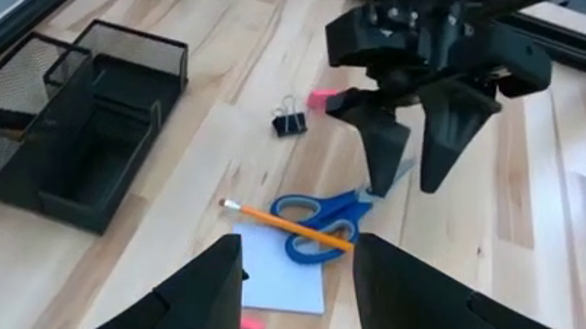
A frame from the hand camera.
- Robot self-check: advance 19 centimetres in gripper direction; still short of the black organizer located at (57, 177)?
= Yes.
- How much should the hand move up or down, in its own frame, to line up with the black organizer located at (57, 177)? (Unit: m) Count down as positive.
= 0.079
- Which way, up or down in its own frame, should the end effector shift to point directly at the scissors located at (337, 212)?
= down
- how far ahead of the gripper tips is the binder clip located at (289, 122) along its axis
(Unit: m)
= 0.390
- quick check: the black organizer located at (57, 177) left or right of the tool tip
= left
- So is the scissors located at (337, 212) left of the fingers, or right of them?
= right
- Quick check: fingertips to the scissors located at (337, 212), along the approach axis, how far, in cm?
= 29.9
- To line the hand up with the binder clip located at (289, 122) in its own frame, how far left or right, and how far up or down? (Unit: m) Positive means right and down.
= [0.021, 0.061]
